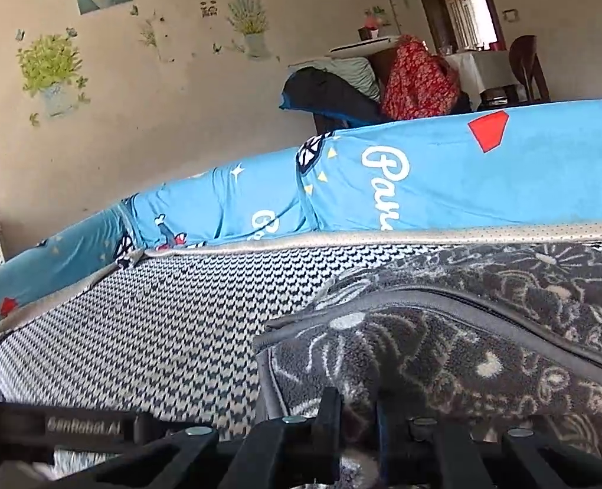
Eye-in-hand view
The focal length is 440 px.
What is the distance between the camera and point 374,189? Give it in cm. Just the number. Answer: 68.3
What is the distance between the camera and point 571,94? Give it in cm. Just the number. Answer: 348.7
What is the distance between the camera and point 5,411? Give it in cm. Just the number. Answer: 15.7
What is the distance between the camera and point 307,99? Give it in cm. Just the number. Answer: 226.7
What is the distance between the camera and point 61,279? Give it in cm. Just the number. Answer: 105.3
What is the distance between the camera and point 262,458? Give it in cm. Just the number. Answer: 7.5
